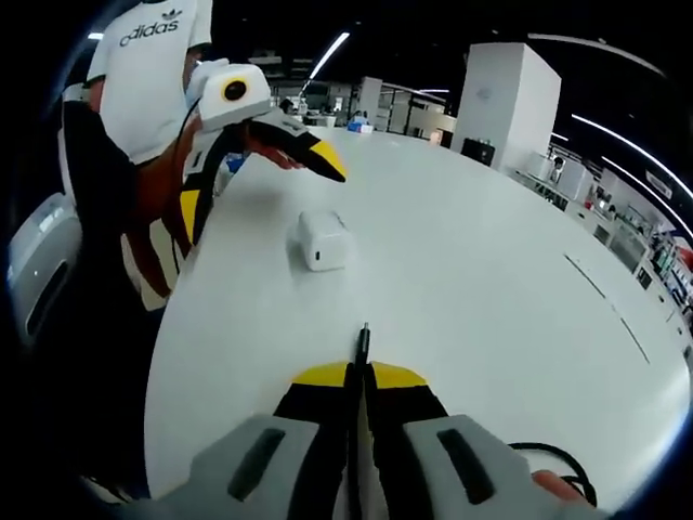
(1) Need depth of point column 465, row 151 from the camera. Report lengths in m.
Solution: 2.534 meters
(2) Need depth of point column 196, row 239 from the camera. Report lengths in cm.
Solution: 16.1 centimeters
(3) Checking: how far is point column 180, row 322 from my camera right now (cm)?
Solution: 12.4 centimeters
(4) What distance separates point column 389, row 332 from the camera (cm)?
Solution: 15.0 centimeters
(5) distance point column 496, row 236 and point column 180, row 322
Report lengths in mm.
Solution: 395 millimeters
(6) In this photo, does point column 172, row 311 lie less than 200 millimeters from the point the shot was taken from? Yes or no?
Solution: yes
